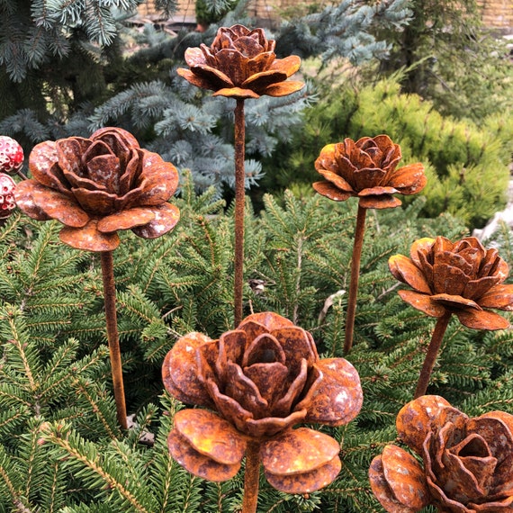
(1) Report the depth value at the large rusted rose bloom at pixel (259, 402). Tell me briefly.
Solution: Maybe 43.1 centimeters.
(2) If you measured from the camera, how much farther would the metal flower stem at pixel (238, 206) be than the garden stake at pixel (101, 205)? Answer in a sentence.
Solution: It's 14.0 centimeters deeper.
(3) If I'm looking through this camera, how far away is the tall flower on stem at pixel (239, 82)? Answer in a sentence.
Solution: The tall flower on stem at pixel (239, 82) sits about 63.1 centimeters away.
(4) Give me the depth of the rusted petal at pixel (306, 479). Tell me briefly.
Solution: Somewhere near 43.7 centimeters.
(5) What depth does the camera see pixel (369, 412) at? Tell me briefly.
Solution: Roughly 74.7 centimeters from the viewpoint.
(6) Find the distance between pixel (26, 390) and the camera. Tell me briefly.
Solution: 67.2 centimeters.
(7) What's the camera depth reading for pixel (381, 190)? Tell me briefly.
Solution: Maybe 68.0 centimeters.
(8) How far into the scene is pixel (366, 378), counting from the camera? Tell me briefly.
Solution: About 73.8 centimeters.
